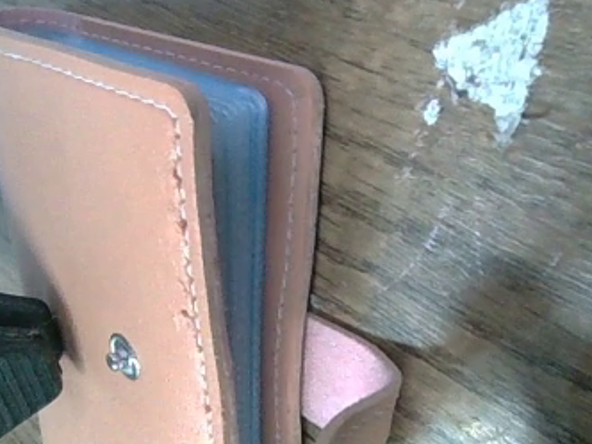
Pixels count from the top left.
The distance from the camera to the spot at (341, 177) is 108 mm.
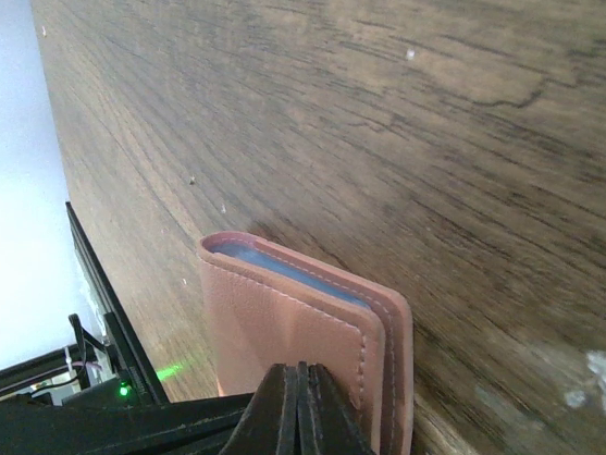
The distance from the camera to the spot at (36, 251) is 588 mm.
